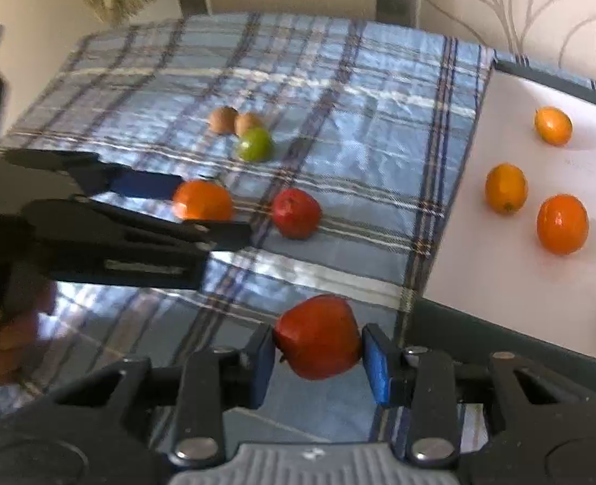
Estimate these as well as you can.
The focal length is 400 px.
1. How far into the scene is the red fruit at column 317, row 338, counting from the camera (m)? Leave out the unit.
0.12
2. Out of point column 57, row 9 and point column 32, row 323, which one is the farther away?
point column 57, row 9
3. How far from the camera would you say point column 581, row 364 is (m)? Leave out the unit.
0.15
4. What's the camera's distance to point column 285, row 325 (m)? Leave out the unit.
0.13
